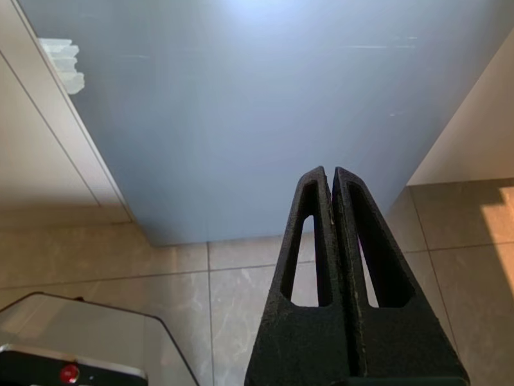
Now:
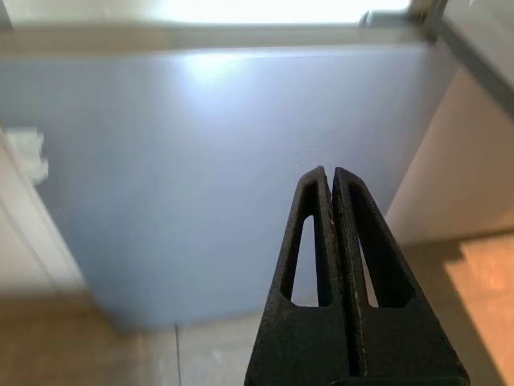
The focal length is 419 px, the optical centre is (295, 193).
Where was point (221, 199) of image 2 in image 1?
[259, 124]
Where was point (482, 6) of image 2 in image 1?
out of view
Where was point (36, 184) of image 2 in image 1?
[71, 95]
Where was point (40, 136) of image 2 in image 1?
[75, 50]
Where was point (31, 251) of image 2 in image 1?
[70, 161]
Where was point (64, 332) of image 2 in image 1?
[103, 239]
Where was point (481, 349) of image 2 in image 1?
[508, 293]
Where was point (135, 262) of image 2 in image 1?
[170, 180]
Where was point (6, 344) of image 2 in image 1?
[50, 246]
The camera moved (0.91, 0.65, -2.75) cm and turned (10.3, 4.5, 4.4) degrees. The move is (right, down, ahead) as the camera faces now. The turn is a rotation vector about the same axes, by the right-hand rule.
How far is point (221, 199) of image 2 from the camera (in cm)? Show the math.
Match in image 1: (259, 124)
Lens distortion: small
Without the rotation = (259, 124) rotated by (-10.3, -4.5, -4.4) degrees = (224, 204)
Disparity in y = 204 - 199 = 5 px, too small to triangulate
Depth by eye ~ 71.1 cm
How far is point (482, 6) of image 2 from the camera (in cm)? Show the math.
Match in image 1: out of view, so can't triangulate
Depth by eye ~ 46.6 cm
